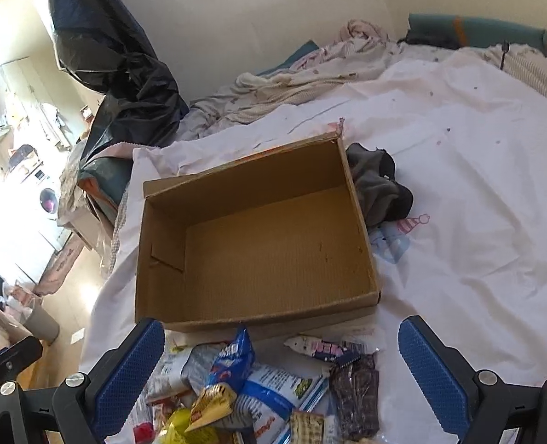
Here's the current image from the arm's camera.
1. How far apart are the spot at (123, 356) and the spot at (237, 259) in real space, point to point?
Around 325 mm.
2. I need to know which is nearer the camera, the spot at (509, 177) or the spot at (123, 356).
The spot at (123, 356).
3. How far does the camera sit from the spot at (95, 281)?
About 1560 mm.
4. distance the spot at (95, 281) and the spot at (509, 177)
Estimated: 2018 mm.
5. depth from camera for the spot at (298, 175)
368 mm or so.
